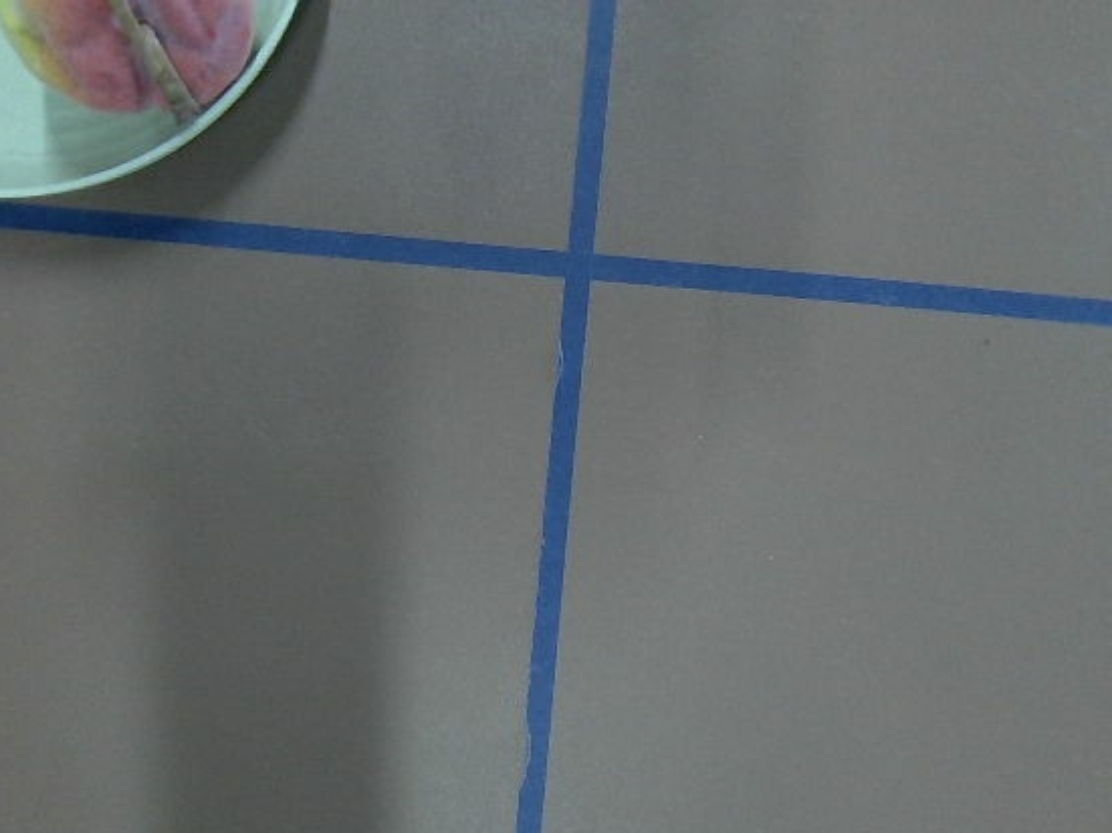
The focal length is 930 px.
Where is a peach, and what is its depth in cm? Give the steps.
Location: (120, 55)
Edge pixels: (21, 58), (249, 58)
Size in the image = 249 - 21 = 228 px
True size ~ 7.6 cm
Distance from the camera = focal length * true size / size in the image = 930 * 7.6 / 228 = 31.0 cm
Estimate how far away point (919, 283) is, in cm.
37.7
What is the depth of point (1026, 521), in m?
0.38
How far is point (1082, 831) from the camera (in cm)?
38.8
